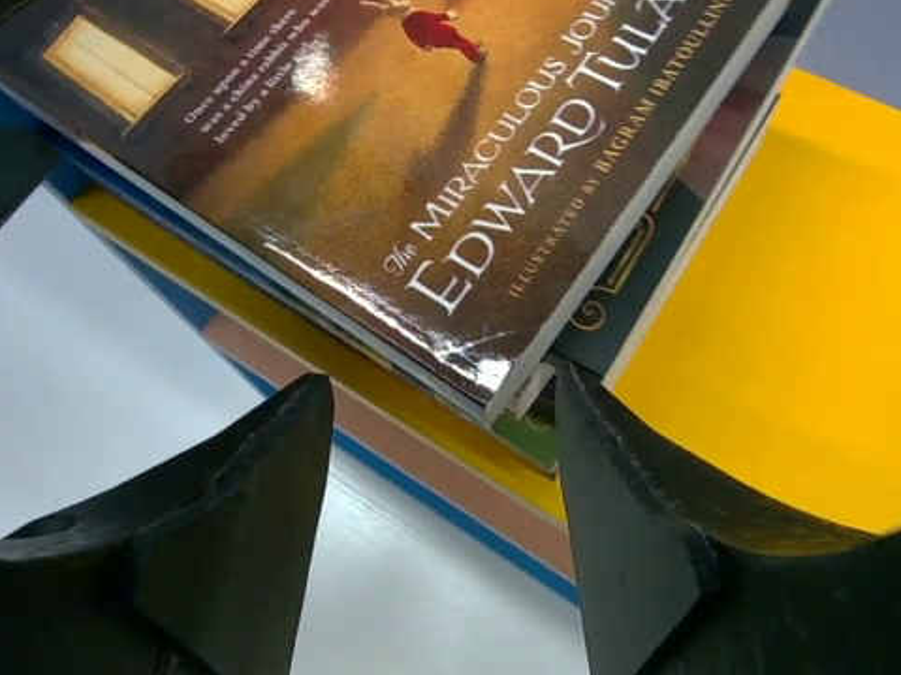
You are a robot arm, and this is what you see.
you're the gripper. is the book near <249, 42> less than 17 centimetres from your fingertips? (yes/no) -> yes
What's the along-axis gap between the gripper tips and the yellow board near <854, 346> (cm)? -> Around 5.8 centimetres to go.
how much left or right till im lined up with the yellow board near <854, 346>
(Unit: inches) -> About 5.1 inches to the right, I think.
